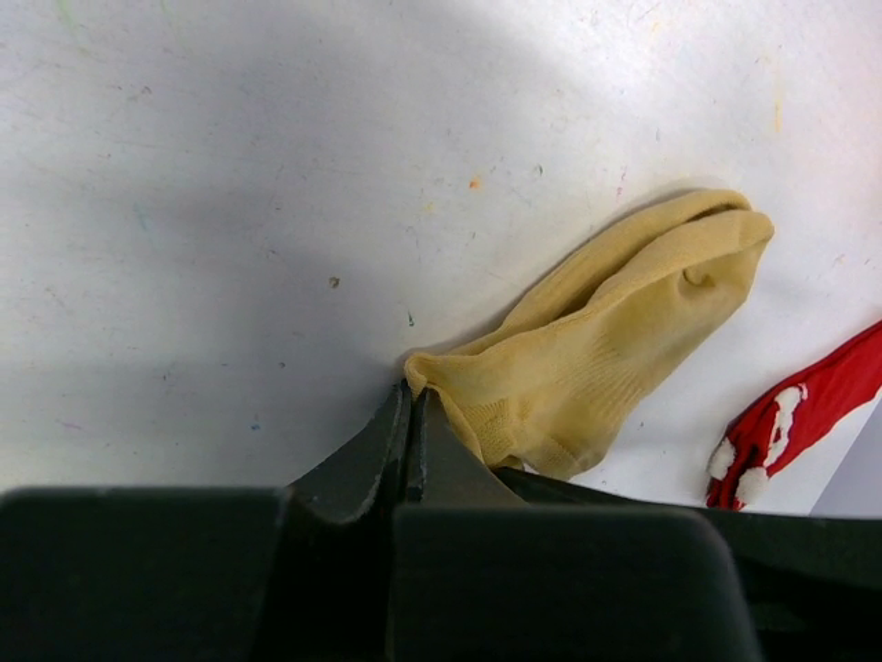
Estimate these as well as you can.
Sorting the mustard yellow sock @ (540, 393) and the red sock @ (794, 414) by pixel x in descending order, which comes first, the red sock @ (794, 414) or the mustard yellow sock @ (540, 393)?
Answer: the red sock
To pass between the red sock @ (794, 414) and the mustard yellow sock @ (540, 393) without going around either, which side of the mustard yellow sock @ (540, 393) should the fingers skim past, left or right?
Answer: right
